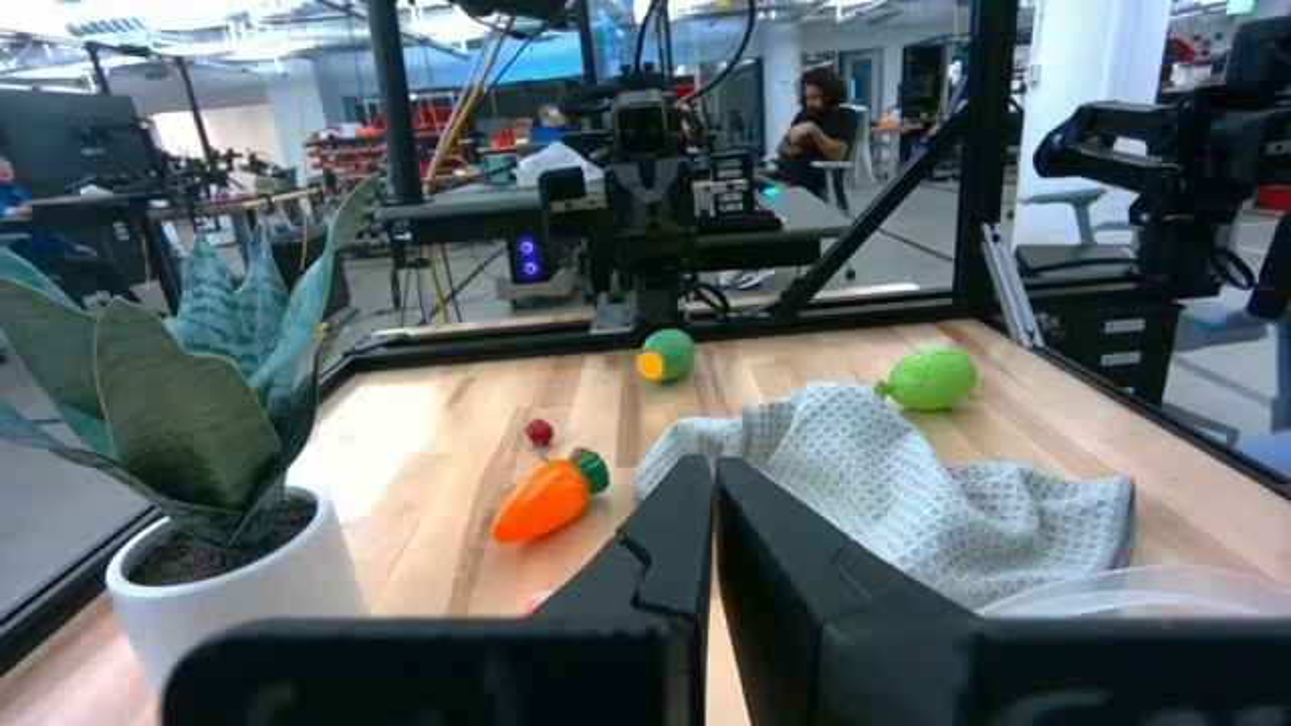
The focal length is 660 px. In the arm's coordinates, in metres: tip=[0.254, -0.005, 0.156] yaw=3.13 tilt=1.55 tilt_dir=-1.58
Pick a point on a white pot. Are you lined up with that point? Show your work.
White pot: at (297, 583)
Where the gripper would land if lowered vertically: below the picture
Offset right in the picture ≈ -0.226 m
Offset up in the picture ≈ 0.202 m
Picture right, in the arm's axes = (cos(yaw), sin(yaw)) = (cos(3.13), sin(3.13)) = (-1.000, 0.012)
Picture up, in the arm's axes = (-sin(yaw), cos(yaw)) = (-0.012, -1.000)
Move = offset right · picture right + offset up · picture up = -0.226 · (-1.000, 0.012) + 0.202 · (-0.012, -1.000) = (0.224, -0.205) m
Target = tip + move = (0.254, -0.005) + (0.224, -0.205) = (0.478, -0.210) m
Length of the move = √(0.224² + (-0.205)²) = 0.304 m
Lined up (within 0.02 m)? 0.304 ≥ 0.02, so no
